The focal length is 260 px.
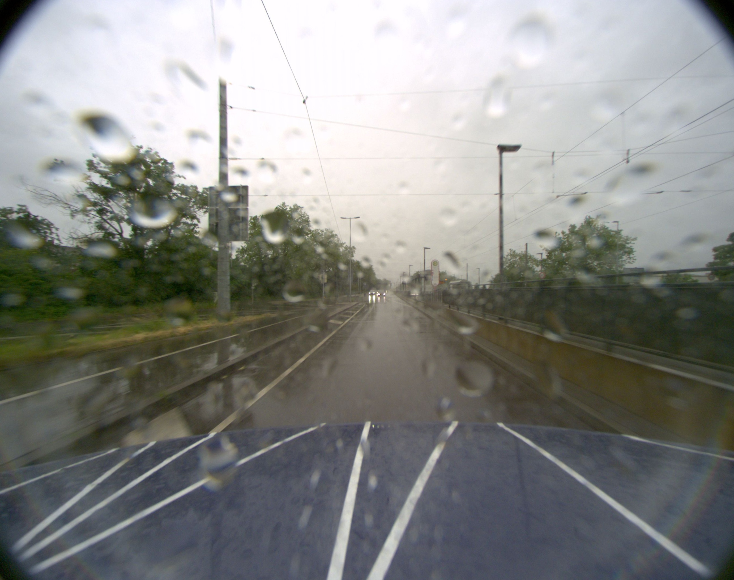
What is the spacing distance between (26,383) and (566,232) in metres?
53.1

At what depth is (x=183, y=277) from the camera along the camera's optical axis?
24.5 metres

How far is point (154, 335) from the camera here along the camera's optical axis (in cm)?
888

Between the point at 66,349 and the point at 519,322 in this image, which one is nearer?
the point at 519,322

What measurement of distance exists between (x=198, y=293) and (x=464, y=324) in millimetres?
25797

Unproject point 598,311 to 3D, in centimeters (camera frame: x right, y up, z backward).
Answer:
(304, -24, -340)

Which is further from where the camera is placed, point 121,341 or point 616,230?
point 616,230

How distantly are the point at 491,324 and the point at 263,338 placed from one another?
7113 millimetres

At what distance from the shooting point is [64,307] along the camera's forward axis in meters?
16.0

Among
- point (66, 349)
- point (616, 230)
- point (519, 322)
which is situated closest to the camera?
point (519, 322)

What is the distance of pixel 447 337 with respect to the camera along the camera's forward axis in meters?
8.47

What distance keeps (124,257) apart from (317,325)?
16820 mm

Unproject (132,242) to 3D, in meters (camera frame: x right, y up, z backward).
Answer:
(-17.01, 3.63, -18.55)

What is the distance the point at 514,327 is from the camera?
19.1 ft

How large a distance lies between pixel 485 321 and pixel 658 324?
472cm

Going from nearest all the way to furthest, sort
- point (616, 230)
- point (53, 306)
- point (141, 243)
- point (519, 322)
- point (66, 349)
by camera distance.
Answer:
point (519, 322) < point (66, 349) < point (53, 306) < point (141, 243) < point (616, 230)

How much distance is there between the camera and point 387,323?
12.3 metres

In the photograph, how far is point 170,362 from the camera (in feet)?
18.8

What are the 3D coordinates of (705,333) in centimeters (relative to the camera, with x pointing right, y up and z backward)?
(286, -34, -219)

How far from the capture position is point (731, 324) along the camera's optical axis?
6.71 feet

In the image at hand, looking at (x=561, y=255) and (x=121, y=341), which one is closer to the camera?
(x=121, y=341)

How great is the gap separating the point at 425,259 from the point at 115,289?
2300 cm

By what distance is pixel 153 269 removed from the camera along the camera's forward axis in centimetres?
2090
